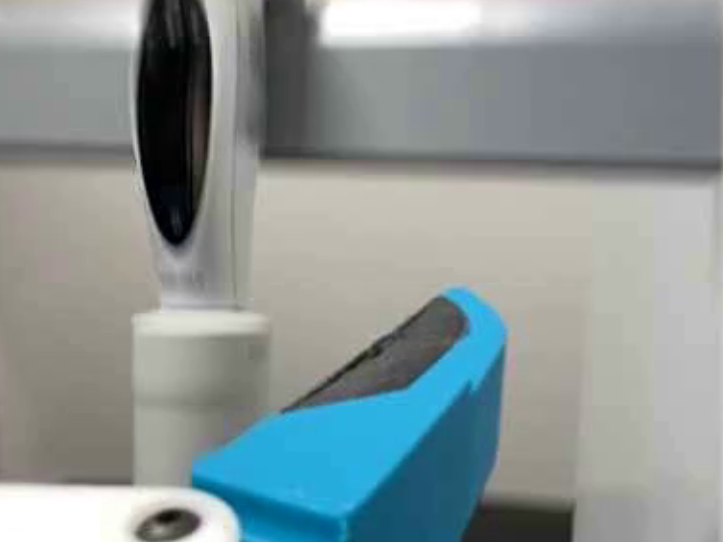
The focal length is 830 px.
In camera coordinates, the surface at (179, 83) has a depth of 22.2 cm.
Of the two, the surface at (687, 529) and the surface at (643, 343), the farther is the surface at (643, 343).
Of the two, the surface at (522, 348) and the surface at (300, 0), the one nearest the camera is the surface at (300, 0).
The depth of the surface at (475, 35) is 23.5 cm.
